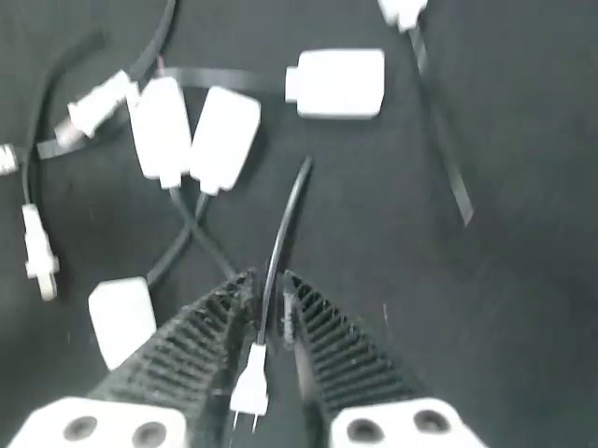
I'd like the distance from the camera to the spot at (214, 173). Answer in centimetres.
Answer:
24.9cm
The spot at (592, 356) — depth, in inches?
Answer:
11.4in
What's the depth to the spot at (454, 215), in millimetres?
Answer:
274mm
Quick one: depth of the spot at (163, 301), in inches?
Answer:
10.7in
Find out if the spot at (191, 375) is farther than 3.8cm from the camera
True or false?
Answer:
True
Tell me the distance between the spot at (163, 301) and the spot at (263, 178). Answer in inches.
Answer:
4.0in
